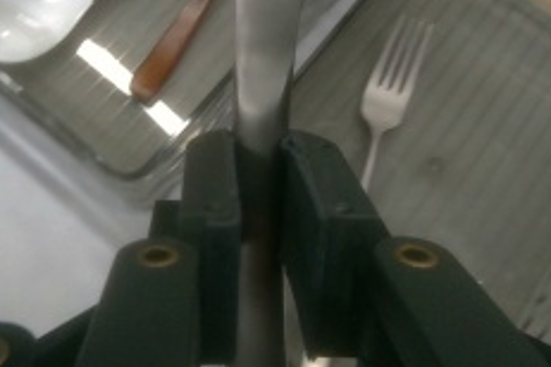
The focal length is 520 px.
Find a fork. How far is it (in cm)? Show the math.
Pixel: (399, 60)
Edges: (363, 93), (403, 108)
Apparent size = √((403 - 363)² + (108 - 93)²) = 43 px
Actual size ≈ 2.3 cm
Depth = focal length · actual size / apparent size = 520 · 2.3 / 43 = 27.8 cm
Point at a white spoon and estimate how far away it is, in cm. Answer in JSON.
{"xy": [20, 22], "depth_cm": 27.5}
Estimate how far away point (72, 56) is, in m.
0.289
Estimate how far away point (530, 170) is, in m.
0.276
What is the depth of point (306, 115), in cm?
28.2
